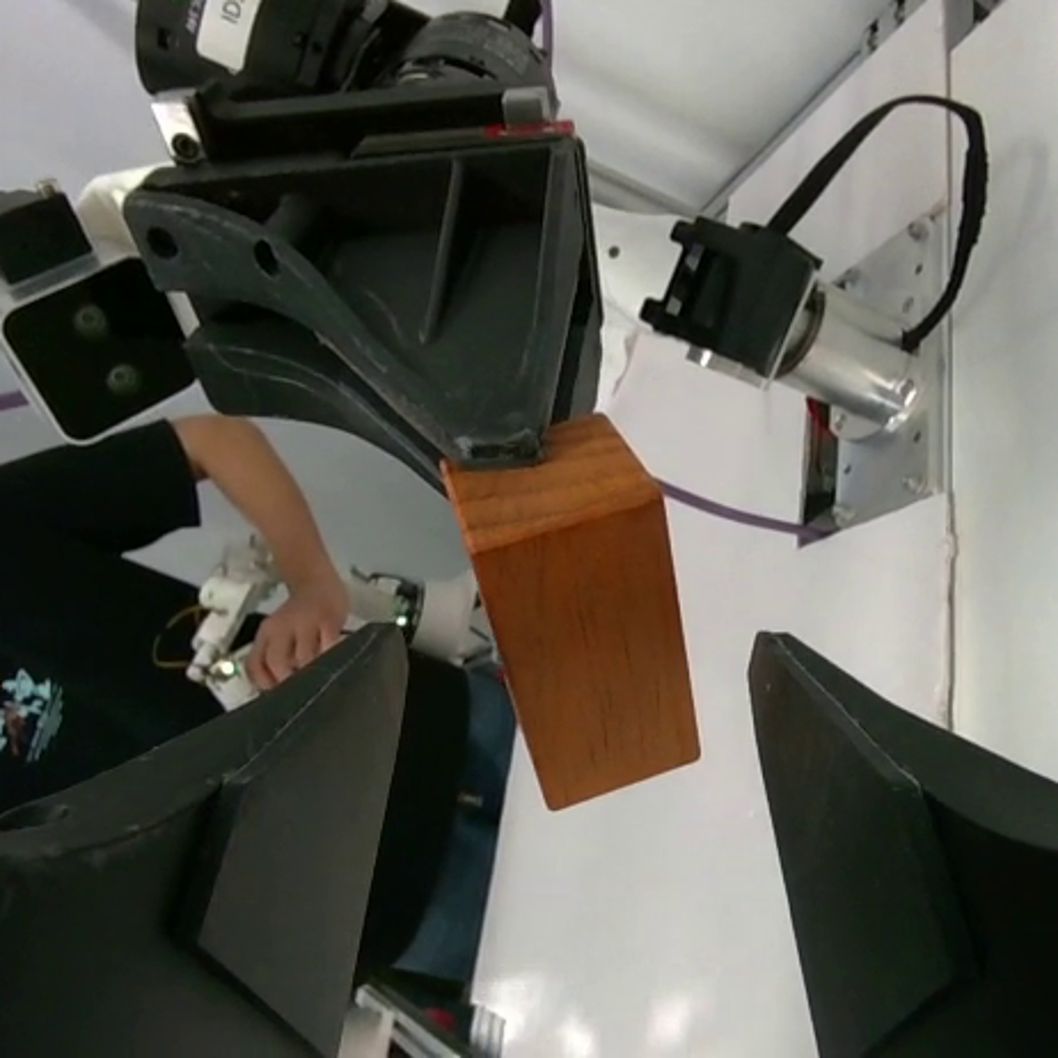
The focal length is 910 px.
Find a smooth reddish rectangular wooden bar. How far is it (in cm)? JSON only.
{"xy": [566, 543], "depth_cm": 13.3}
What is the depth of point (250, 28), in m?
0.250
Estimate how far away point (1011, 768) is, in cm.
8.8
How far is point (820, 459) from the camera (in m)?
0.608
